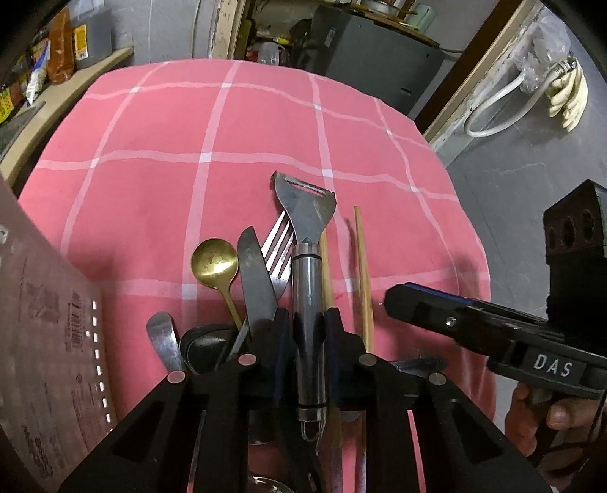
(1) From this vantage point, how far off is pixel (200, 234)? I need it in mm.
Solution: 137mm
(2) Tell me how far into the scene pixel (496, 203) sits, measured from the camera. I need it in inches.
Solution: 20.9in
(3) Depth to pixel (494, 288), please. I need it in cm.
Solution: 53.9cm
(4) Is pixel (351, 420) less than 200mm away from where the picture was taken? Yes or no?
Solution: yes
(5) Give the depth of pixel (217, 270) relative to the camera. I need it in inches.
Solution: 4.8in
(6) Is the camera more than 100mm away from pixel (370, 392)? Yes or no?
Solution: no
